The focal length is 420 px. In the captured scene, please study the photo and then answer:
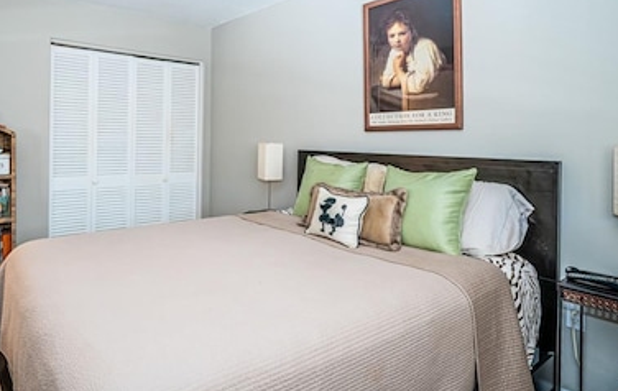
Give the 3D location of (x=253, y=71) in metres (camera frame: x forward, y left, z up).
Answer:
(4.03, 0.57, 1.21)

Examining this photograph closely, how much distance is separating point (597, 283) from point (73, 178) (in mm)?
3650

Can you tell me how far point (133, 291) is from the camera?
1425mm

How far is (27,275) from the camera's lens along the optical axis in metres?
1.57

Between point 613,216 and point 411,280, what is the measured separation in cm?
116

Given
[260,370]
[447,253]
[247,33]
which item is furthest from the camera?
[247,33]

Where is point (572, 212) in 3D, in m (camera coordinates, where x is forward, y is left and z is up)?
(2.45, -1.27, -0.08)

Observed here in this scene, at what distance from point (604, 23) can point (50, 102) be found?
147 inches

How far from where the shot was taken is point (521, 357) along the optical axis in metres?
2.05

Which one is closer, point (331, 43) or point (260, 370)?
point (260, 370)

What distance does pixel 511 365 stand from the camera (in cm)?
200

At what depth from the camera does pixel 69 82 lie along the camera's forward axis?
3398 millimetres

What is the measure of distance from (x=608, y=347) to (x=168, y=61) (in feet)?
13.0

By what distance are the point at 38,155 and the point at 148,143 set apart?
107 cm

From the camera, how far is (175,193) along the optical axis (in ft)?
14.1

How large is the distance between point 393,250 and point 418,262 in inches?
8.3

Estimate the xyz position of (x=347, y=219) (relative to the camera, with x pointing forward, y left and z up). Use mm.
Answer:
(2381, -177, -124)

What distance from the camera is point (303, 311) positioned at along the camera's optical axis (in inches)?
54.8

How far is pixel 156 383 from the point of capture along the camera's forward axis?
3.02 ft

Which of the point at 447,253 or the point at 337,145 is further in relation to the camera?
the point at 337,145

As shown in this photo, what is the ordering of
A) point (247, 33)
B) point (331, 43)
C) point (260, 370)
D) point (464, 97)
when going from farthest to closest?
1. point (247, 33)
2. point (331, 43)
3. point (464, 97)
4. point (260, 370)

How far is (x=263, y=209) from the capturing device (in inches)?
158

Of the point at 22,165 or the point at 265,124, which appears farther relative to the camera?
the point at 265,124
